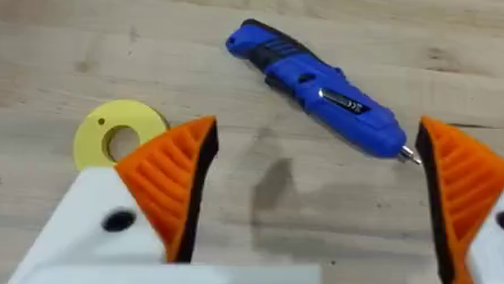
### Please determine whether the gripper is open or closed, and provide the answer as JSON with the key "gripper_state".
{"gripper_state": "open"}

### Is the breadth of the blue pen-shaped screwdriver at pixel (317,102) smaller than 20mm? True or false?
false

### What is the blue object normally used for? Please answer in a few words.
Driving and removing screws.

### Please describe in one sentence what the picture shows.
A gripper with ridged orange fingers is positioned above a wooden surface on which a blue and black powered screwdriver and a yellow ring-shaped object are lying.

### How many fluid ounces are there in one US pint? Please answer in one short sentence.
One US pint contains 16 US fluid ounces.

